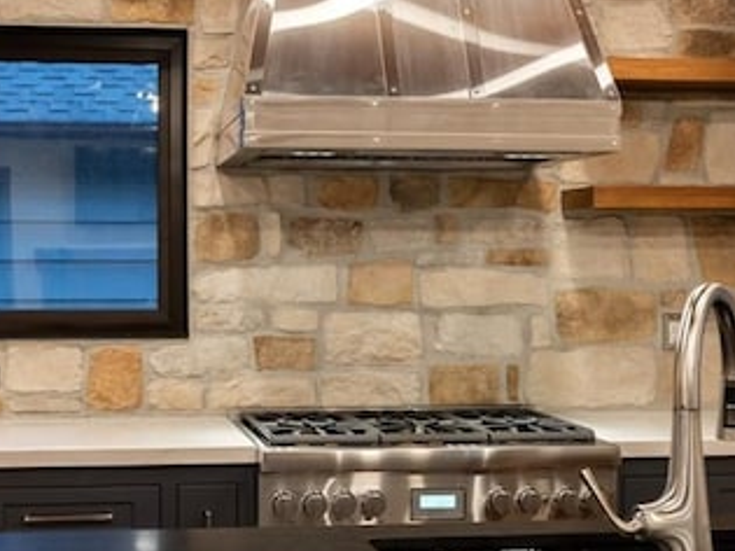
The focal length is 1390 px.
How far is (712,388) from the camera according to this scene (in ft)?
14.1

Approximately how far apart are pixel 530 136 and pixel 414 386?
100 cm

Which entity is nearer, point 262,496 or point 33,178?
point 262,496

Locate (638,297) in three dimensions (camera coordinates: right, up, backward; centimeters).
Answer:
(81, -7, -420)

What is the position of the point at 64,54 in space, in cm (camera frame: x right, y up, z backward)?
(-88, 64, -401)

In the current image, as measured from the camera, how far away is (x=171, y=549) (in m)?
2.06

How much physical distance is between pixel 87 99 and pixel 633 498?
6.31 ft

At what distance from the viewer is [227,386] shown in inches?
158

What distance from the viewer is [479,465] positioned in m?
3.45

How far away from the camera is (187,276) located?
4.02m

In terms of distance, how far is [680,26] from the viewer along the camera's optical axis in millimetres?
4206

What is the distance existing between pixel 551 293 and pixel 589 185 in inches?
13.3

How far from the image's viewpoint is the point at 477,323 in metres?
4.12

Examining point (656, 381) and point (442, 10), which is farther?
point (656, 381)

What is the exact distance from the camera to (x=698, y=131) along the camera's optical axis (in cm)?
423

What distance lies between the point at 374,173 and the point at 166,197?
610 millimetres

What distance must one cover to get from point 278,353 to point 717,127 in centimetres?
150

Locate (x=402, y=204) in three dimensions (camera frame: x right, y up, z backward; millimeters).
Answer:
(102, 209, -4072)

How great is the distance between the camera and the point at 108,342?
3966mm

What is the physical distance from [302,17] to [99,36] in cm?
86
